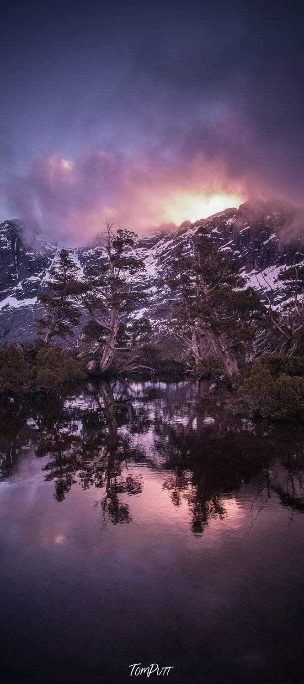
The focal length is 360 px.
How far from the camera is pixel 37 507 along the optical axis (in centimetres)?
783

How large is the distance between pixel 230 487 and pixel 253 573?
3441 millimetres

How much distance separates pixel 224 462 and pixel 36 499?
17.9 ft

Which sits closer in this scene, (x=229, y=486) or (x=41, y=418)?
(x=229, y=486)

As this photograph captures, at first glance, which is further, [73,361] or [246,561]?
[73,361]

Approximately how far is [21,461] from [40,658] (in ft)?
24.8

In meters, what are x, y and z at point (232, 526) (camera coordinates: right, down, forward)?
(1.52, 3.50, 6.89)

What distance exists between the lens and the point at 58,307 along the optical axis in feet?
137

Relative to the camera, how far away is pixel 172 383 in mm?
40781

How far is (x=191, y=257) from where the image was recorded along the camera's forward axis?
1435 inches

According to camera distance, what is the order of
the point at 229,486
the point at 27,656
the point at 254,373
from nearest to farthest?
the point at 27,656, the point at 229,486, the point at 254,373

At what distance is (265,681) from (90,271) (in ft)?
127

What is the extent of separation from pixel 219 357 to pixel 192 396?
5380 millimetres

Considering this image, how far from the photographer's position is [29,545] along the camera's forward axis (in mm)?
6273

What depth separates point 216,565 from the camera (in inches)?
222

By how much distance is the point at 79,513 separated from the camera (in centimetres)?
749

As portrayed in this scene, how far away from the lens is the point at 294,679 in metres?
3.72

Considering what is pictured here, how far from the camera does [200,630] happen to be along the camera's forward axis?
434cm

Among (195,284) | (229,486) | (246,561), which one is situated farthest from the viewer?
(195,284)

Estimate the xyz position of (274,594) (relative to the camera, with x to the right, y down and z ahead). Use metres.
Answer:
(1.67, 3.46, 4.99)

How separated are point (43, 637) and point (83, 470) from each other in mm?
5986

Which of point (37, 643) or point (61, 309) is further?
point (61, 309)

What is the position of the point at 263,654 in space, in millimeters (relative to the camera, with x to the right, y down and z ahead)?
(1232, 3454, 4027)
